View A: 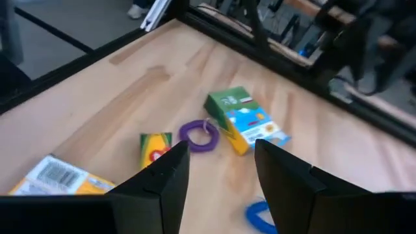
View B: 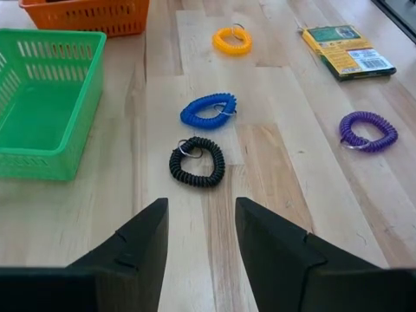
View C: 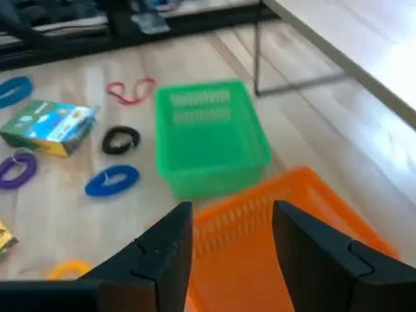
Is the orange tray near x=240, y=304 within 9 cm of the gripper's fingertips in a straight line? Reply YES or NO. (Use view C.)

NO

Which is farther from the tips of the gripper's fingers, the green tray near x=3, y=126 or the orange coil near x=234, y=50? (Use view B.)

orange coil

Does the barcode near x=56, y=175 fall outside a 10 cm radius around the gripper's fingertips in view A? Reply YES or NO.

YES

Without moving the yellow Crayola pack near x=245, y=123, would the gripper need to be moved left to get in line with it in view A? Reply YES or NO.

NO

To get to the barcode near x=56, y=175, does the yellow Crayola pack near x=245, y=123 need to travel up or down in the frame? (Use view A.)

down

